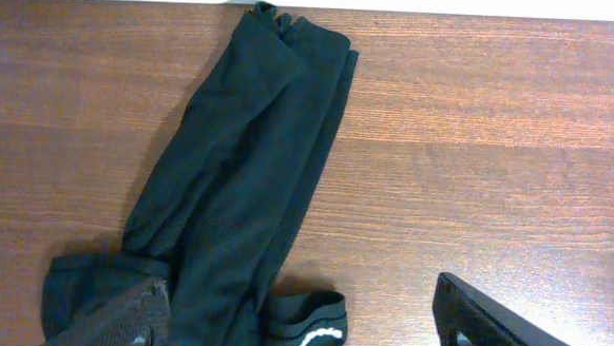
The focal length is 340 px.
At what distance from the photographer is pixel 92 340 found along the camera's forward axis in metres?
0.06

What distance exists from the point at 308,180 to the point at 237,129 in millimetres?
87

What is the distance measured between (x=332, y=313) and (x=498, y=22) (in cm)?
36.3

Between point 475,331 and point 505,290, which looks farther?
point 505,290

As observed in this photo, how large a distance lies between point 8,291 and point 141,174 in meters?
0.17

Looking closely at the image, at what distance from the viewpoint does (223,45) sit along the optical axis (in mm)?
374

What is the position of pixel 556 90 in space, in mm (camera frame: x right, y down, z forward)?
(275, -91, 375)

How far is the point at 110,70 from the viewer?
0.37 metres

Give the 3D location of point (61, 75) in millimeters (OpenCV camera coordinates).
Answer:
(-267, -106, 366)

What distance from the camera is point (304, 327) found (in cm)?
31.2

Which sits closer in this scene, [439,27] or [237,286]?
[237,286]

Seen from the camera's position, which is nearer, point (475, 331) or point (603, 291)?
point (475, 331)

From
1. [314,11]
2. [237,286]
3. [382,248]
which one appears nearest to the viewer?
[237,286]

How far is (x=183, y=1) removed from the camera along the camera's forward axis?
1.241 feet

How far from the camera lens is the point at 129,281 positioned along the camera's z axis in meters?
0.31

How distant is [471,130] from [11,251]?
49.1 cm

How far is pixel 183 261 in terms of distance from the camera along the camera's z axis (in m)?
0.33

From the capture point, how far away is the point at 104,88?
0.36 meters

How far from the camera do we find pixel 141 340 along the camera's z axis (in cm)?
8.1

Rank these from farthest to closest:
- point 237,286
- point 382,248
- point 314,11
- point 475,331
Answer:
point 314,11 > point 382,248 > point 237,286 > point 475,331

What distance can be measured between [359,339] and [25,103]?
0.43 meters

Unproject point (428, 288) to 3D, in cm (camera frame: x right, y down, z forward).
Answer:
(12.2, 11.6, 34.4)

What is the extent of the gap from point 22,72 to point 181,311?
0.31 meters
